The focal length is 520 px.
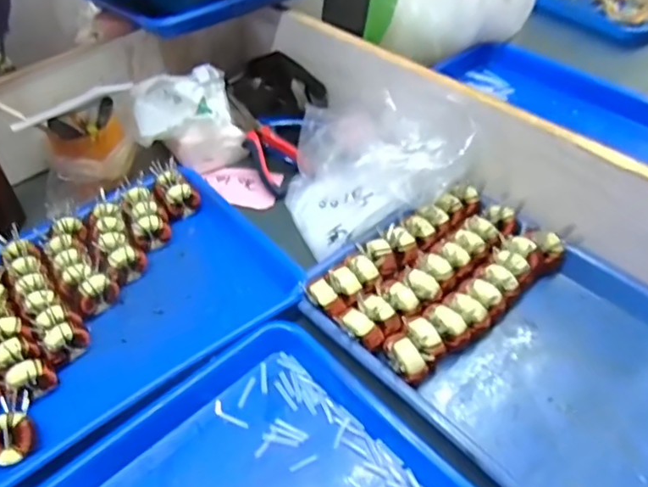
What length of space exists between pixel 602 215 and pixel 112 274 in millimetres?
458

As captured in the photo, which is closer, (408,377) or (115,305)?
(408,377)

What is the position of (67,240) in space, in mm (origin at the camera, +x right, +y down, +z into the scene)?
(-260, -3, 495)

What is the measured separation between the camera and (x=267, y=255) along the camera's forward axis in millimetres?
523

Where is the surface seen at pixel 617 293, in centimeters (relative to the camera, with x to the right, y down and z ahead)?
(26.2, 4.6, 52.8)

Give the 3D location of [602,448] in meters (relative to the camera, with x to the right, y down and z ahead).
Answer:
(0.209, 0.158, 0.441)

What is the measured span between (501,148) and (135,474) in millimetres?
450

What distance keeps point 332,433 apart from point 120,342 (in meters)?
0.21

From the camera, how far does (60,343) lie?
1.389 ft

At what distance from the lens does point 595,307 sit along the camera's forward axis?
531 millimetres

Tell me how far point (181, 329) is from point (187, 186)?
0.16m

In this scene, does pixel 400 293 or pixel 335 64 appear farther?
pixel 335 64

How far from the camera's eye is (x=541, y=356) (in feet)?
1.62

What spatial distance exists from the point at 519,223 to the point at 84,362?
442 millimetres

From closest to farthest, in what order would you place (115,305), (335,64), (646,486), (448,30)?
(646,486), (115,305), (335,64), (448,30)

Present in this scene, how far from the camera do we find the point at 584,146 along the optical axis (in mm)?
501

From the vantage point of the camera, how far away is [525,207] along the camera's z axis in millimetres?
562

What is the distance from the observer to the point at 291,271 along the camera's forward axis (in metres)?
0.50

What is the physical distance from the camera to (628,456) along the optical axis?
17.30 inches

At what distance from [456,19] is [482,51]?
0.07 meters

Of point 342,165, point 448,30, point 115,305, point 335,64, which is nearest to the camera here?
point 115,305

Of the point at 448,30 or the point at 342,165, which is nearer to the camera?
the point at 342,165

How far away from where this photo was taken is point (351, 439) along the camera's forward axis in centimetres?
42.3
